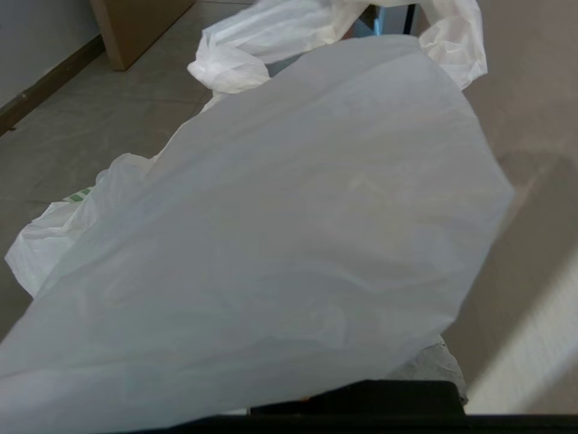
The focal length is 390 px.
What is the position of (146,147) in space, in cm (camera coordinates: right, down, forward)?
(-47.1, -22.9, 129.6)

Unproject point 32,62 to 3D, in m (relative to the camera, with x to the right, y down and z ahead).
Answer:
(-0.949, -0.571, 1.459)

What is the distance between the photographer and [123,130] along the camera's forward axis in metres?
1.370

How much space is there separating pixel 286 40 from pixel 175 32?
2.104 meters

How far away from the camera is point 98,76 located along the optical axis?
65.81 inches

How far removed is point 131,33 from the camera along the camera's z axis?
1.705 metres

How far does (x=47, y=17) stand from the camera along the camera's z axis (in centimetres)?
151.3

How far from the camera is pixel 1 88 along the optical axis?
52.76 inches

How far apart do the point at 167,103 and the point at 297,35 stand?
1434mm

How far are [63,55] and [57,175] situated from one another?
0.713 metres

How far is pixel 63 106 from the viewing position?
148.6 cm

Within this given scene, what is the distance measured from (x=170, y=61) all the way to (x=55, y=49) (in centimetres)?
44.5

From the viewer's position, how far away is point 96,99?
5.004 ft

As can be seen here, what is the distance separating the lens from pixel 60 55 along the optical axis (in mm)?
1596

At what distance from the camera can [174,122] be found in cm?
140.8

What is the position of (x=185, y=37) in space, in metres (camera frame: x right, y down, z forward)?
(-0.521, -0.902, 1.977)
